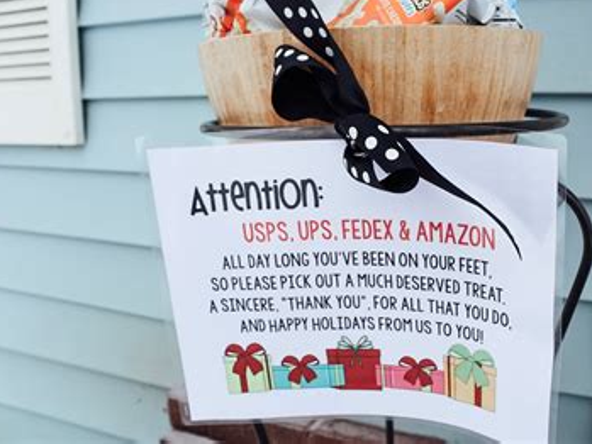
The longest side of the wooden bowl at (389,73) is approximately 240 mm.
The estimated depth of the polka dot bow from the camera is 544 mm.
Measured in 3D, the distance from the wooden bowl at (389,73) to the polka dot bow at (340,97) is 39 mm.
